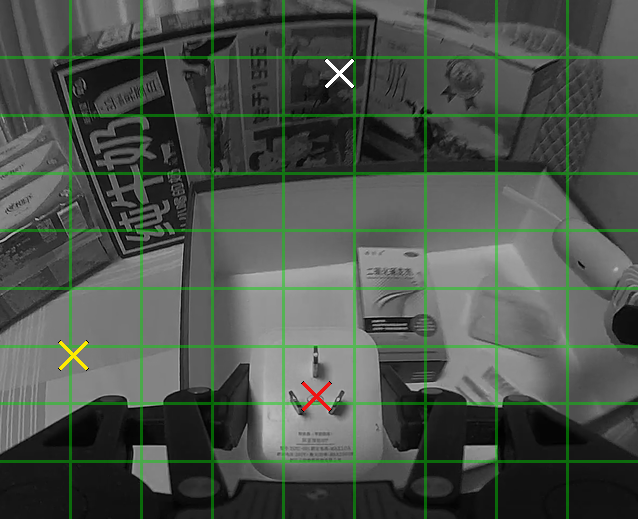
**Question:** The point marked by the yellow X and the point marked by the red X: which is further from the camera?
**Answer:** point marked by the yellow X

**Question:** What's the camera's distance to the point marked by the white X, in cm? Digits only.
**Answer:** 34.0

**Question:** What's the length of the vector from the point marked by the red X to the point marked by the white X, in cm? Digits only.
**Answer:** 30.2

